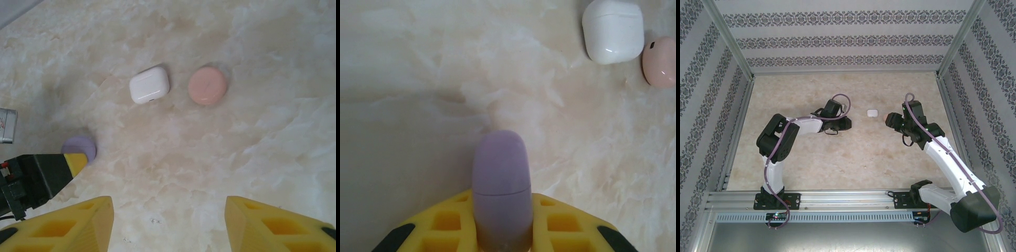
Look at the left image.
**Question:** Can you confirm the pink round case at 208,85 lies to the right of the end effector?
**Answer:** Yes.

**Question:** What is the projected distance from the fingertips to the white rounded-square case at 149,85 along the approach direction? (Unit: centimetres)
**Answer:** Approx. 21.8 centimetres.

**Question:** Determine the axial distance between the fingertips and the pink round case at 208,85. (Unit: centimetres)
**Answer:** Approx. 18.4 centimetres.

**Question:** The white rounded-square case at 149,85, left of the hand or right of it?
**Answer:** Left.

